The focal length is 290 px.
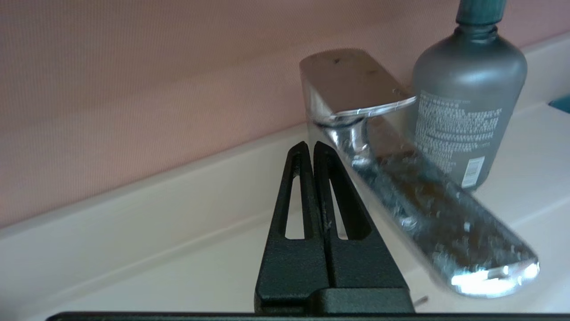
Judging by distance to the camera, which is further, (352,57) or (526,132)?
(526,132)

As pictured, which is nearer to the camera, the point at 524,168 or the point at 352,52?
the point at 352,52

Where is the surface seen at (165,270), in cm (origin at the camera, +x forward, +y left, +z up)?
(28.2, 11.7, -10.3)

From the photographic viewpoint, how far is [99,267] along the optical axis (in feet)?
0.915

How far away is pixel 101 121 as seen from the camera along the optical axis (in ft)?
0.721

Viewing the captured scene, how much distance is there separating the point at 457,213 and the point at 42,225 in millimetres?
305

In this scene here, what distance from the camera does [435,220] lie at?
0.389ft

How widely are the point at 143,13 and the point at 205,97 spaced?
71 mm

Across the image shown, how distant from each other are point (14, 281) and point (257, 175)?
237 millimetres

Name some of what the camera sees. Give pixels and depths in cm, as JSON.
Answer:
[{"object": "faucet", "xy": [400, 178], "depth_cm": 14.0}]

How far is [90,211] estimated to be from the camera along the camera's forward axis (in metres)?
0.248

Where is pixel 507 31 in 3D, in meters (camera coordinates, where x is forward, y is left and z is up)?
(0.291, -0.229, 0.138)

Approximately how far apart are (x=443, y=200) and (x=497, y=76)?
123 mm

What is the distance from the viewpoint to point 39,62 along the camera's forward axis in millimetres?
185

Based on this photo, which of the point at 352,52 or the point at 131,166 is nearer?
the point at 352,52

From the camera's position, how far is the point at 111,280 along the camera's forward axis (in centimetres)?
28.4

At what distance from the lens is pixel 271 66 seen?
24.0cm

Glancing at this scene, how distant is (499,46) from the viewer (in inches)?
7.48
